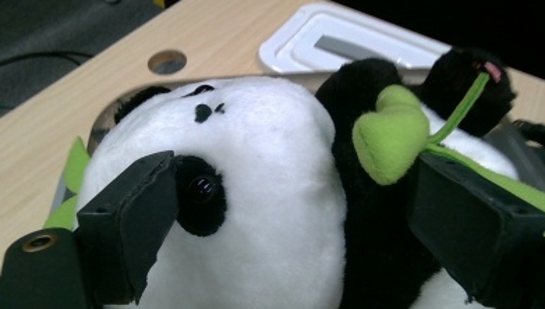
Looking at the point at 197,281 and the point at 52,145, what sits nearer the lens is the point at 197,281.
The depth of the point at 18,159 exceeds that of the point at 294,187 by 186mm.
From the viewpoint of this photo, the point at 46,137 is 313mm away.
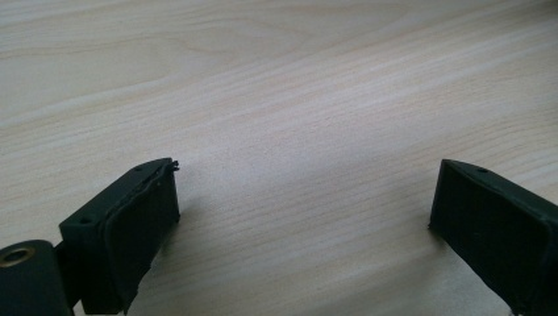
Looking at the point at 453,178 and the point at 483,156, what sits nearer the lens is the point at 453,178.
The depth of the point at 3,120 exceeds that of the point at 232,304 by 32mm.
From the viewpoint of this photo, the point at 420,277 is 91mm away.
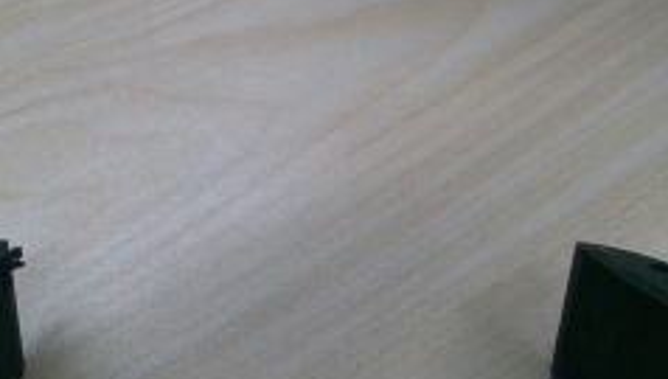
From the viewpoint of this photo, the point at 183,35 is 133mm away.
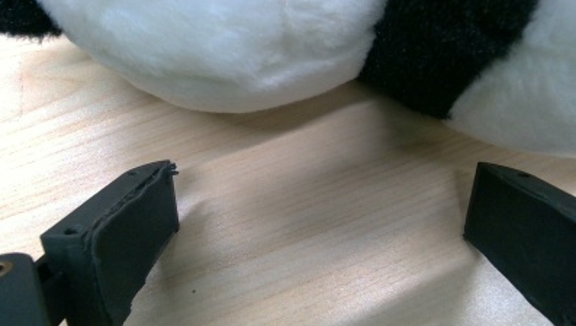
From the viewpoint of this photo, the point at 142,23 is 57mm away.
